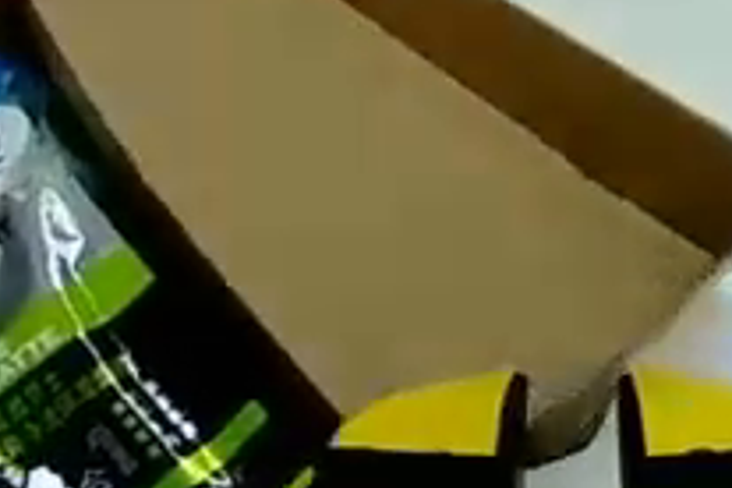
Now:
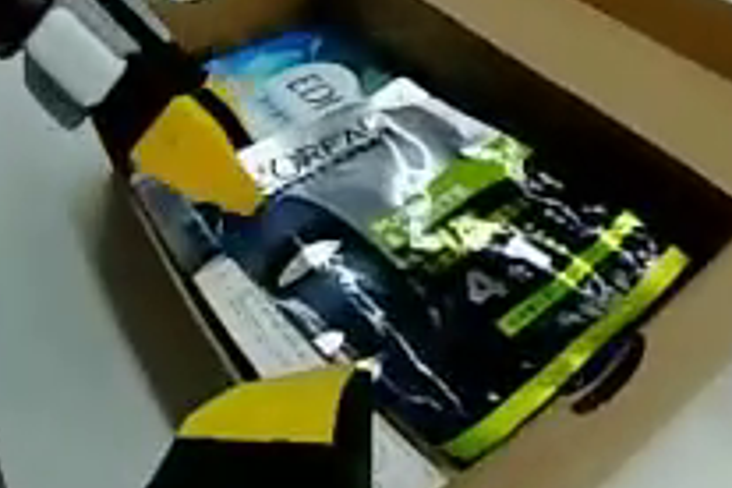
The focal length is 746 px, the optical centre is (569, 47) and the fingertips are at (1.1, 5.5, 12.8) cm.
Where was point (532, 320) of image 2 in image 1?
out of view
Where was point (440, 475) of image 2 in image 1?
out of view
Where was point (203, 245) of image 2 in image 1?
out of view
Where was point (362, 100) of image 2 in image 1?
[22, 165]
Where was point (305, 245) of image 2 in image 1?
out of view
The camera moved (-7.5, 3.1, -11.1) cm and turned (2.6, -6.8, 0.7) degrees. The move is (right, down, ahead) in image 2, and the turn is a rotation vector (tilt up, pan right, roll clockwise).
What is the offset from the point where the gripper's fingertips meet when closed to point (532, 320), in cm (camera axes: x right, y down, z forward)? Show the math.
In image 1: out of view, so can't triangulate
Depth by eye ~ 22.1 cm
Right of the camera ~ -1.2 cm
Down from the camera ~ 8.5 cm
Offset = (right, down, depth) - fingertips = (-1.2, 8.5, 22.1) - (1.1, 5.5, 12.8) = (-2.3, 3.0, 9.3) cm
Would closing now pinch that exact spot? no
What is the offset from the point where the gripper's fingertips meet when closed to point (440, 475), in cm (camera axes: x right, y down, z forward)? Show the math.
In image 1: out of view, so can't triangulate
Depth by eye ~ 17.2 cm
Right of the camera ~ -3.4 cm
Down from the camera ~ 11.4 cm
Offset = (right, down, depth) - fingertips = (-3.4, 11.4, 17.2) - (1.1, 5.5, 12.8) = (-4.5, 5.9, 4.4) cm
Would closing now pinch that exact spot? no
